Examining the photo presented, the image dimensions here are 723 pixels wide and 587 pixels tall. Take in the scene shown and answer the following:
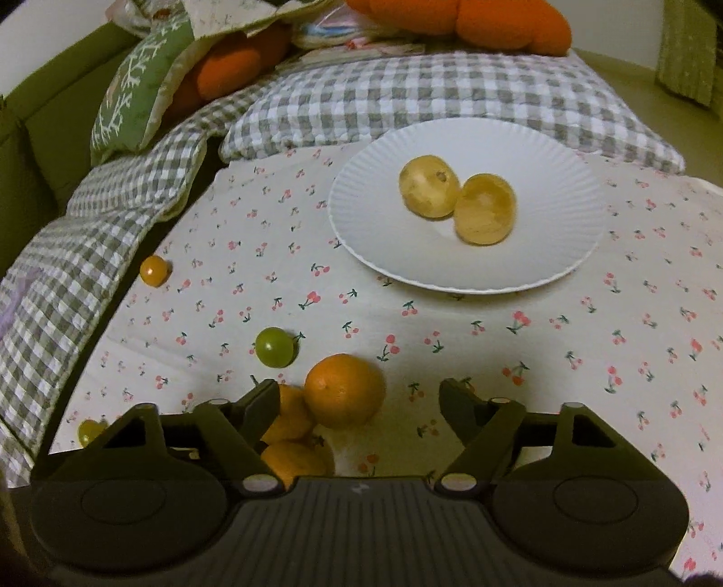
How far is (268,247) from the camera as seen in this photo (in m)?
0.303

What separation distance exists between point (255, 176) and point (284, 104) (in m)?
0.103

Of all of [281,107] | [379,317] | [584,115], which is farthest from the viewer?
[281,107]

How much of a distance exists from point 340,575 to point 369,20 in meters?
0.654

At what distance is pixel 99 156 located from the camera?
1.706 feet

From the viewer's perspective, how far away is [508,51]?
328 mm

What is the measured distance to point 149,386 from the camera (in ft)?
0.812

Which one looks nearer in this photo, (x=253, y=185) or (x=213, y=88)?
(x=253, y=185)

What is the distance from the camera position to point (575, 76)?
26.8 centimetres

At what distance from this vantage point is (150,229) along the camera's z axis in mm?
360

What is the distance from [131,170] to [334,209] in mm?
441

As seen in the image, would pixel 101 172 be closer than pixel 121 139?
No

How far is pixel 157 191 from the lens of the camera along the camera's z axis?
0.388m

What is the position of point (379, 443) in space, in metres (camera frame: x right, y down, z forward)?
(0.012, 0.077, 0.181)

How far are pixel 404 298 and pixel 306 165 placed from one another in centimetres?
22.7

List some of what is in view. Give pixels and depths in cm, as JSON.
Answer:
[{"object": "plate", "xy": [542, 149], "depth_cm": 23.6}]

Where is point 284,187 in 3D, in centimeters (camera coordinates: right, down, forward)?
(-8.2, -13.4, 35.1)

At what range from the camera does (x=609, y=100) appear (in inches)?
9.74
